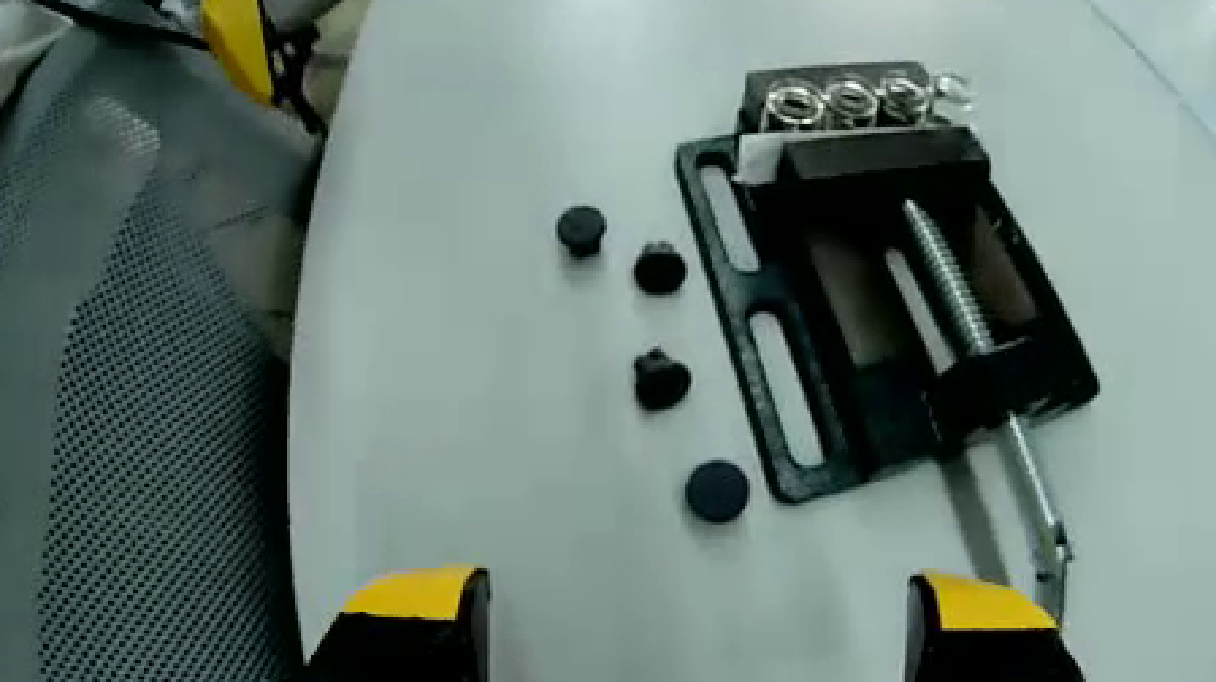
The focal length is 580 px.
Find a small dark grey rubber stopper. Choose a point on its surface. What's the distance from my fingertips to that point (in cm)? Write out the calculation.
Where the fingertips would meet: pixel (699, 565), depth ≈ 12.5 cm
Small dark grey rubber stopper: pixel (716, 493), depth ≈ 16.1 cm
Forward = object depth - fingertip depth = 16.1 - 12.5 = 3.6 cm
Right of the fingertips ≈ 0.6 cm
Down from the fingertips ≈ -0.6 cm
Total distance = √(forward² + right² + down²) = √(3.6² + 0.6² + (-0.6)²) = 3.7 cm
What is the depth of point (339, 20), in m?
1.519
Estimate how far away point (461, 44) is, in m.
0.293
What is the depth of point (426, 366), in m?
0.196
